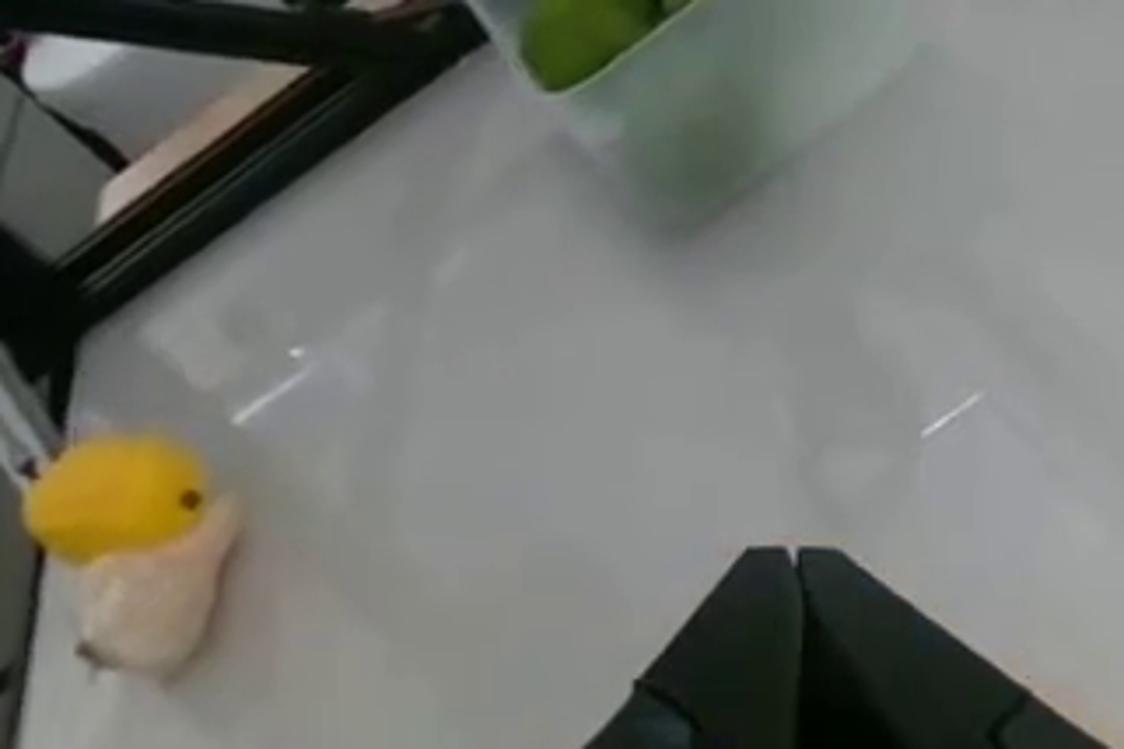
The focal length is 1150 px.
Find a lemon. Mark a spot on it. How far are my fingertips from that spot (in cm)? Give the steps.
Where the fingertips would meet: at (809, 586), depth: about 10.9 cm
Lemon: at (117, 495), depth: about 36.5 cm
Forward = object depth - fingertip depth = 36.5 - 10.9 = 25.6 cm
Right of the fingertips: about -19.7 cm
Down from the fingertips: about 1.5 cm
Straight-line distance = sqrt(forward^2 + right^2 + down^2) = sqrt(25.6^2 + (-19.7)^2 + 1.5^2) = 32.3 cm
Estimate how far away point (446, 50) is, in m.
0.55
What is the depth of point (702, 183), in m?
0.37
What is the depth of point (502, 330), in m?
0.39
